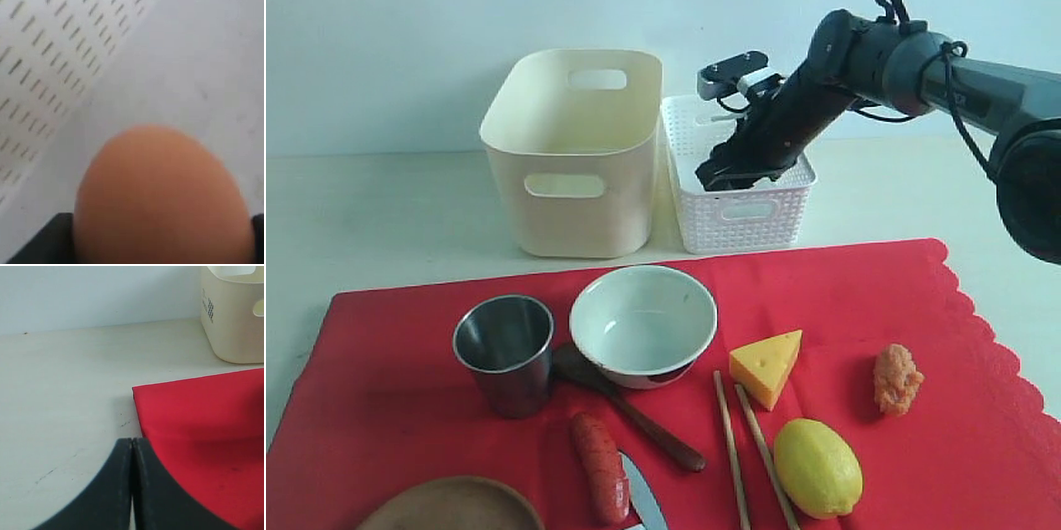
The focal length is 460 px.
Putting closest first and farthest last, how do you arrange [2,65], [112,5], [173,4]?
[2,65]
[112,5]
[173,4]

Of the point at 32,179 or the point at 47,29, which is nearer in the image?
the point at 47,29

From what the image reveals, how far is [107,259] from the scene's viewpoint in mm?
96

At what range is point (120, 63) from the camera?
0.17 m

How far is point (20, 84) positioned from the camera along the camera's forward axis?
0.430 ft

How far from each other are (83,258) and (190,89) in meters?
0.09

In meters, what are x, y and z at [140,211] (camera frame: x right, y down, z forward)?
(0.002, 0.016, 0.094)

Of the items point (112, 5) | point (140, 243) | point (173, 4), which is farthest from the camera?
point (173, 4)

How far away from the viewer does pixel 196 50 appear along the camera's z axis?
6.75 inches

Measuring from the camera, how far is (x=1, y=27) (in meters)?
0.11

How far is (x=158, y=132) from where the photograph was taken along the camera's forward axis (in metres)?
0.11

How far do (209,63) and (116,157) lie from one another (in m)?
0.08

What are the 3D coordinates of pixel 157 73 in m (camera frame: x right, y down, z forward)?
(0.009, -0.022, 0.171)

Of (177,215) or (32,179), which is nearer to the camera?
(177,215)

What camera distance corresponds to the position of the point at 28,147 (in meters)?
0.16

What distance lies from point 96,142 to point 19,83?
46mm

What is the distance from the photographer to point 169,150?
10.0 cm

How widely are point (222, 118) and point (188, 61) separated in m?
0.03

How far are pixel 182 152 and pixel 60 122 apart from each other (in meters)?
0.08

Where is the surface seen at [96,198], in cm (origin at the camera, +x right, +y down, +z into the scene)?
(-0.8, 1.4, 10.0)

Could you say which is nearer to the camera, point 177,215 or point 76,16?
point 177,215

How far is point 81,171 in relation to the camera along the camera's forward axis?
0.547ft
